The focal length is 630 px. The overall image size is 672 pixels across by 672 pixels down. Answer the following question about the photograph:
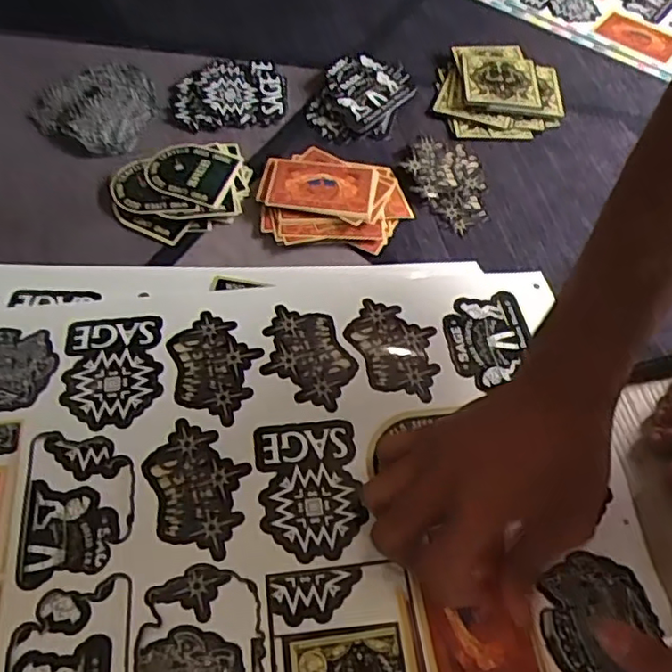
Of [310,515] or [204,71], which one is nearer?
[310,515]

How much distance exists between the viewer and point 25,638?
302 millimetres

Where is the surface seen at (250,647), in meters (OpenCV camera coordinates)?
(-0.041, 0.152, 0.307)

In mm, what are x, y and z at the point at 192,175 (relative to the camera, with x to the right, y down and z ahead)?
(-112, -126, 492)

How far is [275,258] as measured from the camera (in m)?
0.464

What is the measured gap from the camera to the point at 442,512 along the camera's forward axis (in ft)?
0.991

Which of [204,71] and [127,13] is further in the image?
[127,13]

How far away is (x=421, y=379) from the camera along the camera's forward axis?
385 mm

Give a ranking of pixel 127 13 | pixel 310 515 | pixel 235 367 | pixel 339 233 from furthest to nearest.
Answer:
pixel 127 13 → pixel 339 233 → pixel 235 367 → pixel 310 515

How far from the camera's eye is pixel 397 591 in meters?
0.325

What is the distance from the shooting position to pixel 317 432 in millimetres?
366

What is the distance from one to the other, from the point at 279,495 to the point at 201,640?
0.262 ft

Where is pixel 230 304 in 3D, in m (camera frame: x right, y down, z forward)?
(-0.068, -0.020, 0.408)

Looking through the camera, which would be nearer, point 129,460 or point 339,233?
point 129,460

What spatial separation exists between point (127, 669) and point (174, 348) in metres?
0.173

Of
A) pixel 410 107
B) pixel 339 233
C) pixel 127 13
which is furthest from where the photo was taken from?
pixel 127 13

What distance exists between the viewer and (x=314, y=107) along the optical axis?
552 mm

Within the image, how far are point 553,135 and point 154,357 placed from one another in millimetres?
390

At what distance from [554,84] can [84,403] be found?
483 millimetres

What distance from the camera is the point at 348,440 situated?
36.5 centimetres

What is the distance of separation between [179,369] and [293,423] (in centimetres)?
7.6

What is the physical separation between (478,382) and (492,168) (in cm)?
22.0

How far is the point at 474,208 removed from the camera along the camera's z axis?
497 mm
